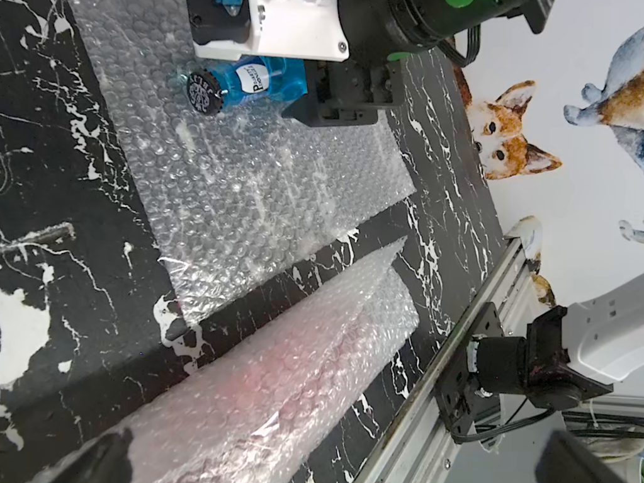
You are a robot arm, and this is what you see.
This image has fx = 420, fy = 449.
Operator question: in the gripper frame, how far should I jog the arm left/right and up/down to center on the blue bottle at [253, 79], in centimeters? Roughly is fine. 5 cm to the left / 4 cm up
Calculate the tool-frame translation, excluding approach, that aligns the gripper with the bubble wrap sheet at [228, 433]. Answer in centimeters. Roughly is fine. 5 cm to the left / 10 cm down
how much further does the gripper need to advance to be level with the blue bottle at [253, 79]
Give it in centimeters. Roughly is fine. ~22 cm
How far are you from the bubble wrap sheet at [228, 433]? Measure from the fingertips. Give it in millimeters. ~135 mm
